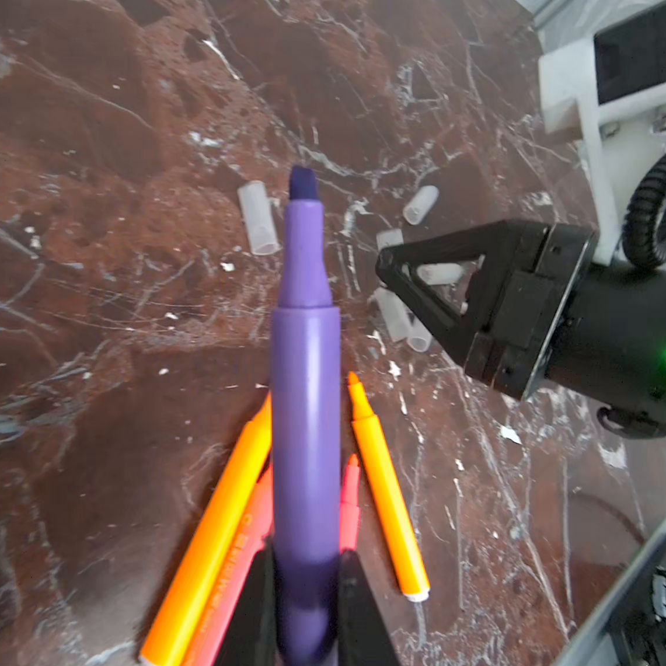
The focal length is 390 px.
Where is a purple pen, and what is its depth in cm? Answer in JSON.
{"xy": [304, 319], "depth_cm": 7.6}
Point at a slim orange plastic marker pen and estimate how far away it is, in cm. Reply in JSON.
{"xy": [366, 424], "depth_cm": 22.6}
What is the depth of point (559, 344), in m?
0.17
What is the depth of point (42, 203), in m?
0.17
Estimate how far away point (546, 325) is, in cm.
14.6
